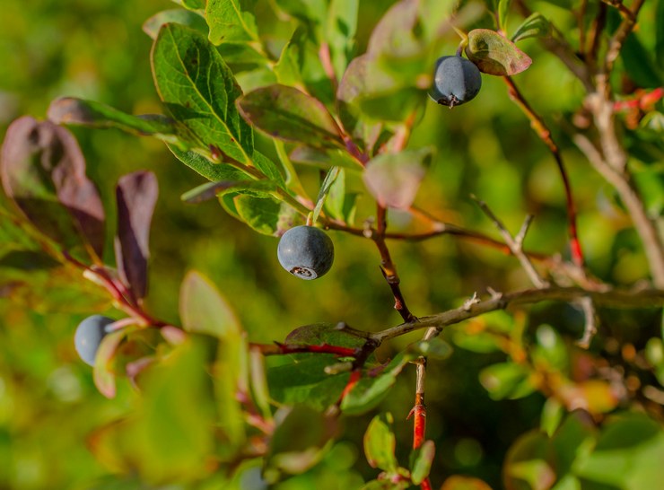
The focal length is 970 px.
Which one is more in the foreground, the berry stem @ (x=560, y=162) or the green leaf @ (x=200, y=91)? the green leaf
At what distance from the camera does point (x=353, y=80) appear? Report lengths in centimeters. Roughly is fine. approx. 12 cm
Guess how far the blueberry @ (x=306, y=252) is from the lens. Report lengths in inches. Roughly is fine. approx. 5 in
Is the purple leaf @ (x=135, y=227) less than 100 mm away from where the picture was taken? nope
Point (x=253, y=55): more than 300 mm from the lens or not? nope
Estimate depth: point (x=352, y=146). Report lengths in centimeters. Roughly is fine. approx. 13 cm
